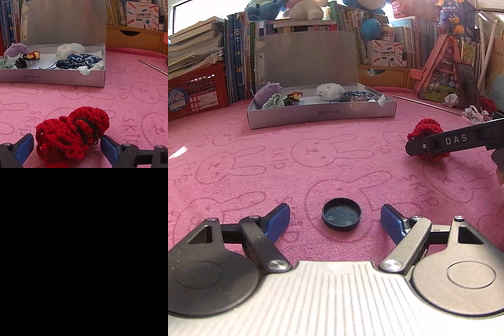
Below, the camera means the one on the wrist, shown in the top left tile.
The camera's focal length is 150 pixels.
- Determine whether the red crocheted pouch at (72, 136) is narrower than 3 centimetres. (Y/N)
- N
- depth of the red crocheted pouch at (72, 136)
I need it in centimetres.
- The range from the camera to the red crocheted pouch at (72, 136) is 12.2 centimetres.
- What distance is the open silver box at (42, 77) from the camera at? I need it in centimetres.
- In this image, the depth of the open silver box at (42, 77) is roughly 29.7 centimetres.
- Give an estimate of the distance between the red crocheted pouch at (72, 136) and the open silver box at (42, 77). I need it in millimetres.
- The Euclidean distance from the red crocheted pouch at (72, 136) to the open silver box at (42, 77) measures 199 millimetres.
